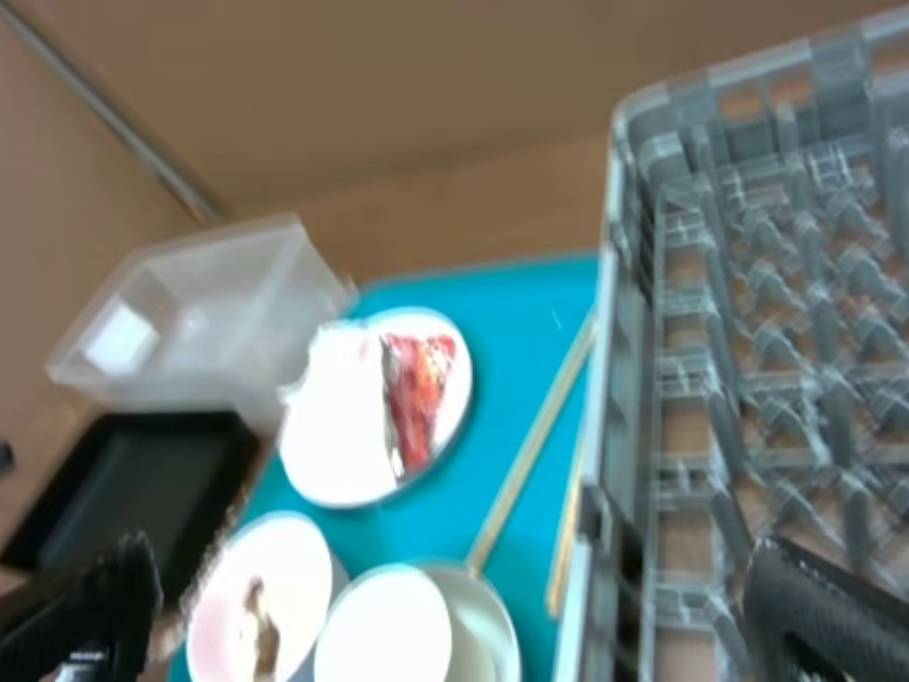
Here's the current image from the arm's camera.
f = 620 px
(1) If you guide a person facing the camera toward the bowl seen at (277,553) by clock directions, with 12 straight ahead, is it closer to 3 o'clock or 9 o'clock?
Solution: 3 o'clock
(2) After flipping this image so left swaps with right, is the bowl seen at (277,553) on the left or right?
Solution: Right
